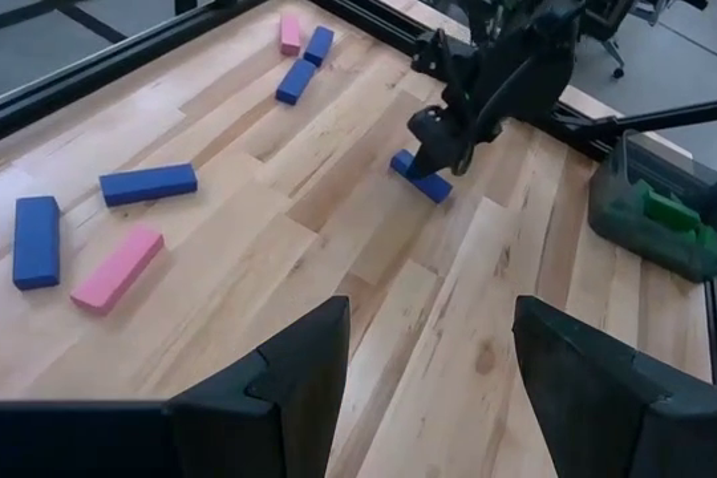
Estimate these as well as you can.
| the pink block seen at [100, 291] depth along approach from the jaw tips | 18.7 centimetres. |
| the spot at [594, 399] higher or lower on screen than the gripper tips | Lower. |
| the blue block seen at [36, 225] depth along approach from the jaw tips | 21.4 centimetres. |
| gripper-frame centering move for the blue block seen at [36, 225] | 28.8 centimetres to the left, 4.3 centimetres down. |
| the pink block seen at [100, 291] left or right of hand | Left. |
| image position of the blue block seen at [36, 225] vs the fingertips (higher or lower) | Higher. |
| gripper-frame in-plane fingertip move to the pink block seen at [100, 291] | 23.0 centimetres to the left, 8.6 centimetres down. |
